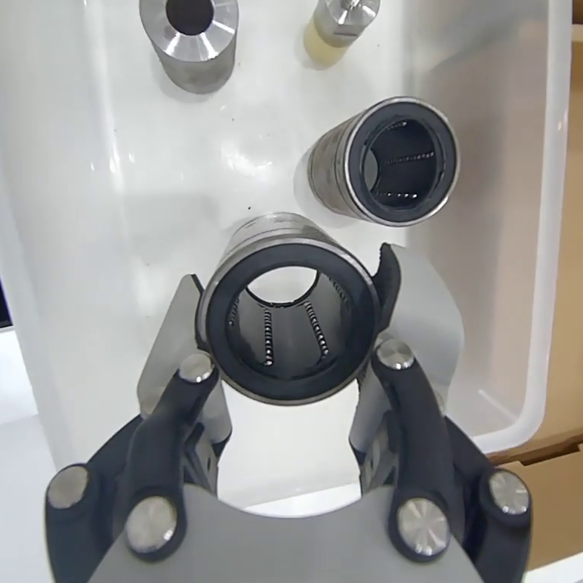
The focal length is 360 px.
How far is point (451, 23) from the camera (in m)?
0.168
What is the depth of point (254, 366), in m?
0.106
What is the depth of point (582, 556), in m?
0.246
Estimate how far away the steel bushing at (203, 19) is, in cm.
14.4
